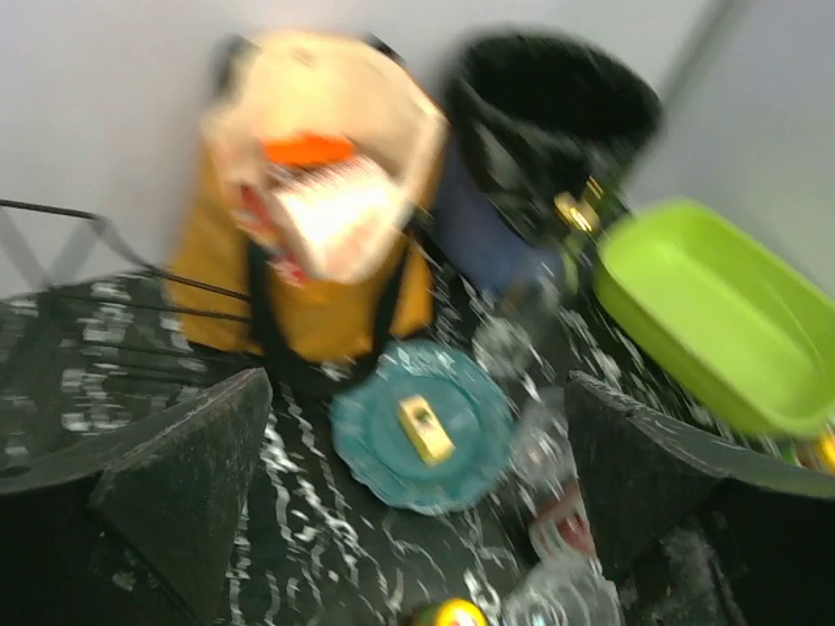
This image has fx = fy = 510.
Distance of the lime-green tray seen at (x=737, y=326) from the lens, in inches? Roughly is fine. 31 in
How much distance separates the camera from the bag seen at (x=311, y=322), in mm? 450 mm
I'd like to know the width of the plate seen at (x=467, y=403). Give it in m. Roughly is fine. 0.18 m
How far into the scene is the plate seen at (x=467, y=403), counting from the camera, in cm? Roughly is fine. 62 cm
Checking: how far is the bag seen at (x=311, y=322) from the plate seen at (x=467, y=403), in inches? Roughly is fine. 10 in
